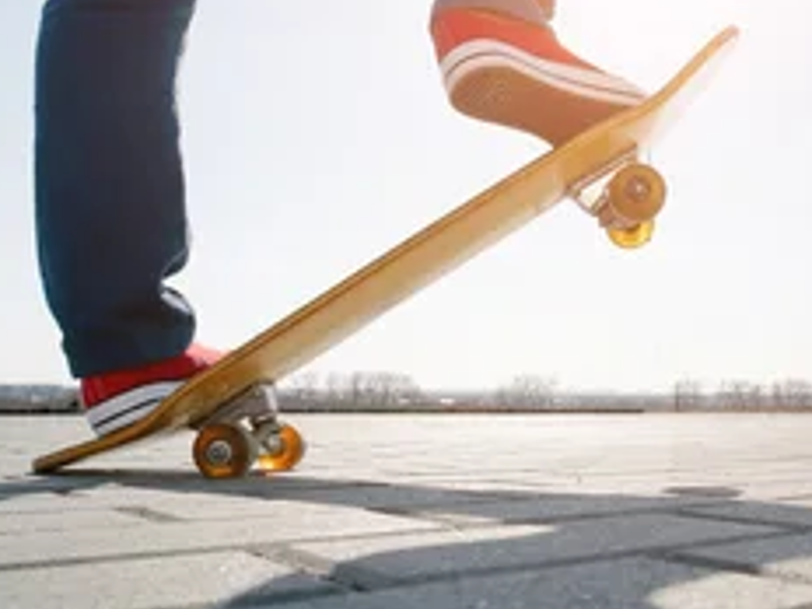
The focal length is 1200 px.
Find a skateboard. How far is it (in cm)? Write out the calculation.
Position in the image: (407, 274)
Opposite edges: (36, 470), (736, 36)
Span in the image = sqrt((736 - 36)**2 + (470 - 36)**2) = 824 px
Physical span ~ 77.0 cm
Distance = focal length * physical span / span in the image = 1200 * 77.0 / 824 = 112.1 cm
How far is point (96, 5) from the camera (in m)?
1.02
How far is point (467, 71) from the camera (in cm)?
103.9
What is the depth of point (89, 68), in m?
1.01
